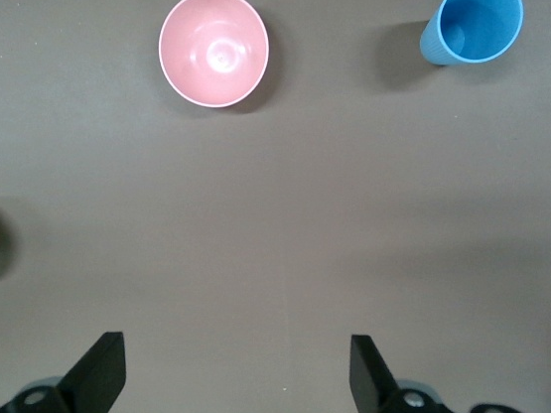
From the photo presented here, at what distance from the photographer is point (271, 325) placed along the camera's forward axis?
581mm

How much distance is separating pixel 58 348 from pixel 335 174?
20.72 inches

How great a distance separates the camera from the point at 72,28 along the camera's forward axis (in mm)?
515

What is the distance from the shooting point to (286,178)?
536mm

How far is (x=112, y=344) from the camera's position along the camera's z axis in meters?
0.137

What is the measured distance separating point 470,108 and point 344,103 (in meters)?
0.161

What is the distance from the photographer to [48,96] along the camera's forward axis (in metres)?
0.537

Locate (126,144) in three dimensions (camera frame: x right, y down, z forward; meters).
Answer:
(-0.213, -0.089, 0.542)

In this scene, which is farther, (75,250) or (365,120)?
(75,250)

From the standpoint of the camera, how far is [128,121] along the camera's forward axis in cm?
53.6

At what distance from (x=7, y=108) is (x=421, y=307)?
0.667m

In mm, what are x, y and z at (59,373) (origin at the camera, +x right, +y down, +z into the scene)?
(-360, 279, 628)

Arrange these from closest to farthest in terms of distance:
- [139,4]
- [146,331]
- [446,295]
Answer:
[139,4], [446,295], [146,331]

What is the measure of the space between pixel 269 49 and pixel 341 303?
14.57 inches

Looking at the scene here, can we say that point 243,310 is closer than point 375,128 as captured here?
No

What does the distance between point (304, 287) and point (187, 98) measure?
1.013ft

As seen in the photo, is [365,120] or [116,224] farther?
[116,224]

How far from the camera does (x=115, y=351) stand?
5.55 inches

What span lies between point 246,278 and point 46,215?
32.0 cm

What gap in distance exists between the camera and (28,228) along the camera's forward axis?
0.580 m

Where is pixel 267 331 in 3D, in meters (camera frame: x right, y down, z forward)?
(-0.012, 0.189, 0.584)

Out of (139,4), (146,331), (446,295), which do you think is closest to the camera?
(139,4)

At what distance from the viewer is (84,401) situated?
0.116 metres
